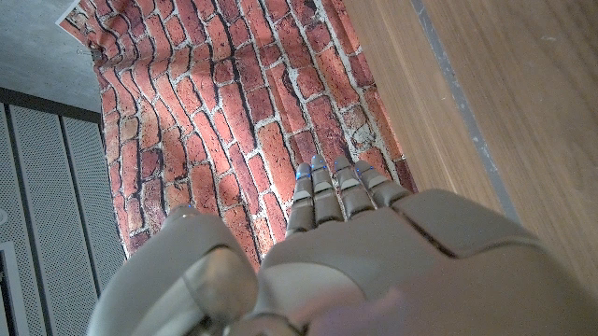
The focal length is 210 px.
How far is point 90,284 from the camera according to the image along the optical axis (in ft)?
3.42

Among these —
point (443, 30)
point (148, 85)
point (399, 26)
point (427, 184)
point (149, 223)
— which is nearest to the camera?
point (443, 30)

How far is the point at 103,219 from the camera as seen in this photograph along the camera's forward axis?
118.3 cm

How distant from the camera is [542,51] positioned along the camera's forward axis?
0.14 meters

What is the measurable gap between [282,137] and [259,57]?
241 millimetres

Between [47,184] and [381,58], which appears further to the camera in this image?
[47,184]

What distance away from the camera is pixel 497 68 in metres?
0.18

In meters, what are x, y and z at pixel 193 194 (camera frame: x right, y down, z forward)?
(-0.286, 0.055, 0.592)

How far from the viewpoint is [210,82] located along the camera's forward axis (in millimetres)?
583

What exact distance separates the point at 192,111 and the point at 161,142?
151mm

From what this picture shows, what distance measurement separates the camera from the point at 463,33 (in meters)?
0.20

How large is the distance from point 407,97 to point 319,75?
9.77 inches

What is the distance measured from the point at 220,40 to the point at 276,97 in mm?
326

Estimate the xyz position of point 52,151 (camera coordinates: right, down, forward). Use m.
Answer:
(-1.281, -0.107, 1.103)

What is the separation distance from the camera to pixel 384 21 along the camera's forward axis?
1.162ft

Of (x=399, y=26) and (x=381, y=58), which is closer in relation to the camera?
(x=399, y=26)

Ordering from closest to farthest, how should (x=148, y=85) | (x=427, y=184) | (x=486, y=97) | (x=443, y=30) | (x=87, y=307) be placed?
(x=486, y=97) < (x=443, y=30) < (x=427, y=184) < (x=148, y=85) < (x=87, y=307)

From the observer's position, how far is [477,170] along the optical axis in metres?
0.25

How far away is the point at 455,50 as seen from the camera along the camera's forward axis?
0.22 metres

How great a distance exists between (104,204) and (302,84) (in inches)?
54.07

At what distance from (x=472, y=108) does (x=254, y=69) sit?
502 millimetres

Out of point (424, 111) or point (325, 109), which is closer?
point (424, 111)

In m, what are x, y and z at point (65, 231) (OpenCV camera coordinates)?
(-1.131, 0.266, 1.029)
